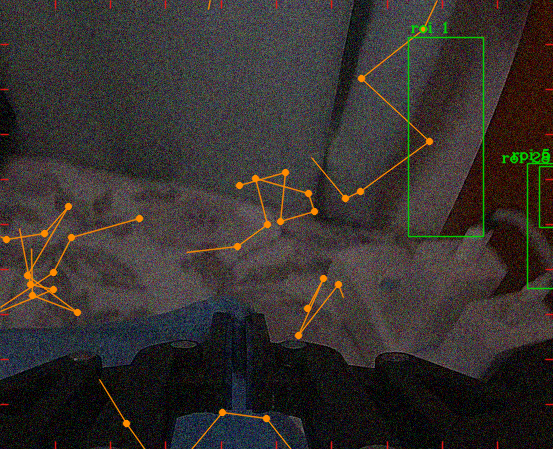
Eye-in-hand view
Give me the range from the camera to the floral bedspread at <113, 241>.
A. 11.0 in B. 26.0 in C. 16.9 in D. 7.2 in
A

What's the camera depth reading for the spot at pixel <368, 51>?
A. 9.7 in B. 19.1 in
A

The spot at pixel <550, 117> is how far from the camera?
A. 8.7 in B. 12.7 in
A

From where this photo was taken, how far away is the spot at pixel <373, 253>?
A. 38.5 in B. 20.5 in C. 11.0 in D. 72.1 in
C

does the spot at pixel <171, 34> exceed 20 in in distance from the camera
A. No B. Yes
A

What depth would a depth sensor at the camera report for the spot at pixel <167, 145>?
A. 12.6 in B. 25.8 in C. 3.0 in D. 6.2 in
A

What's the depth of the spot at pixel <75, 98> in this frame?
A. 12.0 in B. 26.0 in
A

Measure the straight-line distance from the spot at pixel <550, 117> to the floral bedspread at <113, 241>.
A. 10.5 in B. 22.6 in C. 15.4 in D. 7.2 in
A

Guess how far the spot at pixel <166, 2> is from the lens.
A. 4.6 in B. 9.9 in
B

